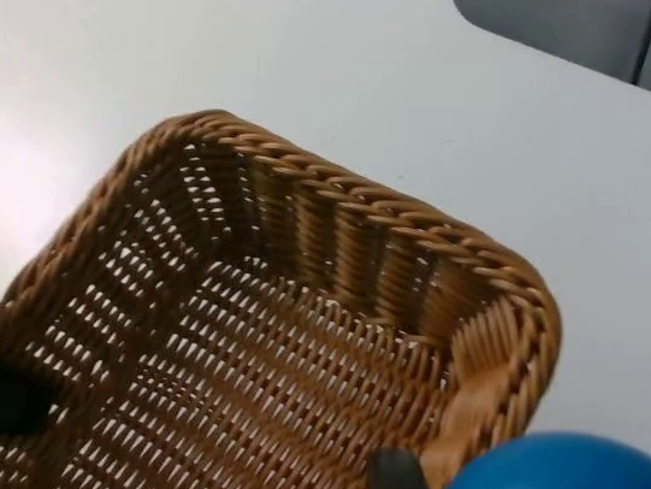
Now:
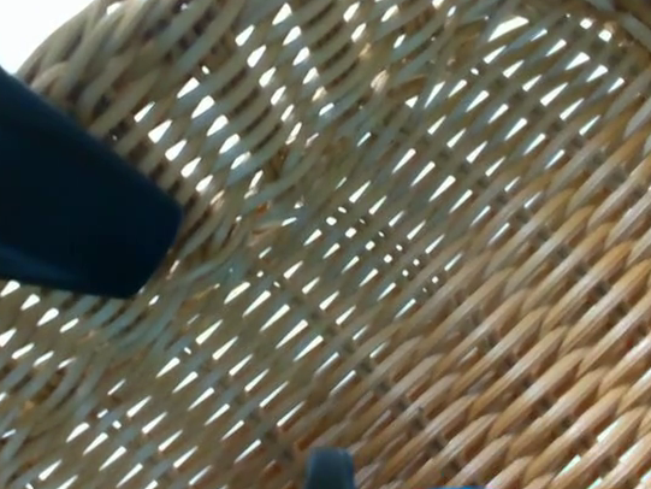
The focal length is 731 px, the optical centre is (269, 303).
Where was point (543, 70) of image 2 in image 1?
[232, 285]
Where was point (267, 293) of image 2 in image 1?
[113, 420]
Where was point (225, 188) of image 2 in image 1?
[80, 371]
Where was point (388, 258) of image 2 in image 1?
[170, 390]
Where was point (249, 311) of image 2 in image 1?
[105, 431]
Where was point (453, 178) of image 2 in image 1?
[197, 345]
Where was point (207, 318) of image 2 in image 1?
[84, 440]
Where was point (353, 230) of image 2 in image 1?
[151, 379]
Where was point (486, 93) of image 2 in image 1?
[207, 300]
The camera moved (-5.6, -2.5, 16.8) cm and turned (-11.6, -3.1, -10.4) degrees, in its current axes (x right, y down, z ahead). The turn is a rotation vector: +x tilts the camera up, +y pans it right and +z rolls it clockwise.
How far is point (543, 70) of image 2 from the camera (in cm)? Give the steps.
Match in image 1: (232, 285)
Lens distortion: small
Without the rotation = (232, 285) rotated by (11.6, 3.1, 10.4) degrees = (289, 132)
Disparity in x = 289 - 543 = -254 px
Pixels from centre = 289 - 269 = 20 px
Depth = (focal length × move right - pixels from centre × move ahead) / disparity = (731 × (-5.6) - 20 × 16.8) / (-254) = (-4093.6 - 336) / (-254) = -4429.6 / (-254) = 17.4 cm
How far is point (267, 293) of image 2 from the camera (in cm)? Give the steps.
Match in image 1: (113, 420)
Lens distortion: small
Without the rotation = (113, 420) rotated by (11.6, 3.1, 10.4) degrees = (150, 245)
Disparity in x = 150 - 267 = -117 px
Pixels from centre = 150 - 269 = -119 px
Depth = (focal length × move right - pixels from centre × move ahead) / disparity = (731 × (-5.6) - (-119) × 16.8) / (-117) = (-4093.6 - (-1999.2)) / (-117) = -2094.4 / (-117) = 17.9 cm
